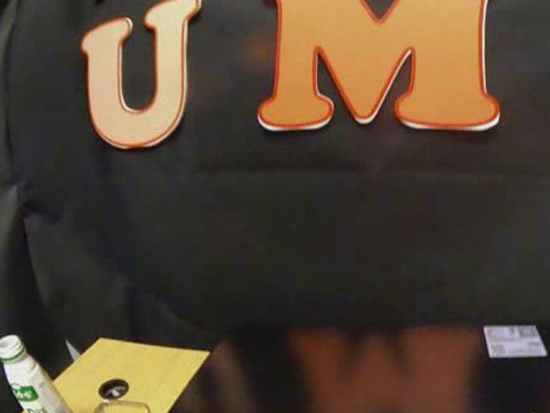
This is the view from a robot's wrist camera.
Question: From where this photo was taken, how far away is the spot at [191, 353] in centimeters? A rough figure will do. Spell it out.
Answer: sixty-three centimetres

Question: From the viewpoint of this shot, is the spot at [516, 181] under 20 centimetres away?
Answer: no

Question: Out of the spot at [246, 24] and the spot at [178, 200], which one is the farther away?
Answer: the spot at [178, 200]

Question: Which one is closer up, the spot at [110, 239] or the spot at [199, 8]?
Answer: the spot at [199, 8]

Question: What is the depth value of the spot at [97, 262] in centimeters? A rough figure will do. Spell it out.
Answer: eighty-four centimetres

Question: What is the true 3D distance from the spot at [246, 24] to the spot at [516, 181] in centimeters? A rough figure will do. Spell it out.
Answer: fifty-one centimetres

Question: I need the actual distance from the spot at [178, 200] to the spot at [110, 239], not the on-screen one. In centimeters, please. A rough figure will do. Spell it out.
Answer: twenty-one centimetres

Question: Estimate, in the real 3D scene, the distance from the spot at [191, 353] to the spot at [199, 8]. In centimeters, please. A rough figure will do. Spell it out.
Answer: sixty-five centimetres

